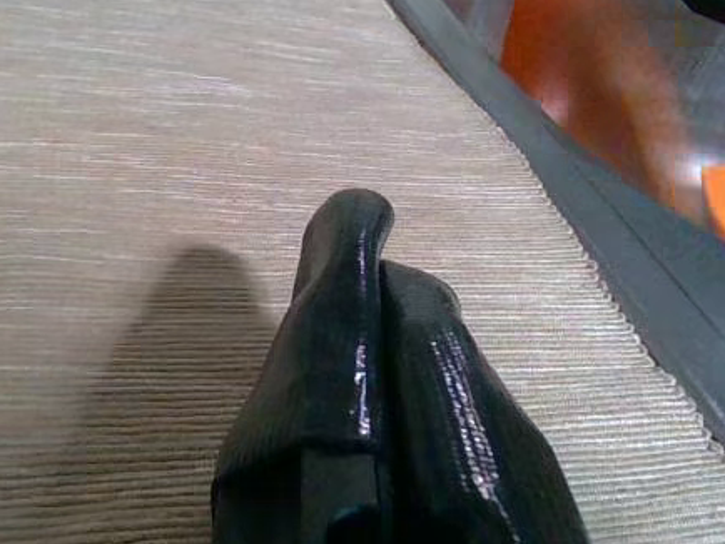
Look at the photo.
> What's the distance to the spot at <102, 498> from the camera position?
~88 millimeters
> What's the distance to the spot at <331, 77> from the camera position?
~199 millimeters
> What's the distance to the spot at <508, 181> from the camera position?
~177 millimeters
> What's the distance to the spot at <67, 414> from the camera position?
~95 millimeters
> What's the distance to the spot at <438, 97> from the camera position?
~205 millimeters
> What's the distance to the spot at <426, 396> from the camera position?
~67 millimeters
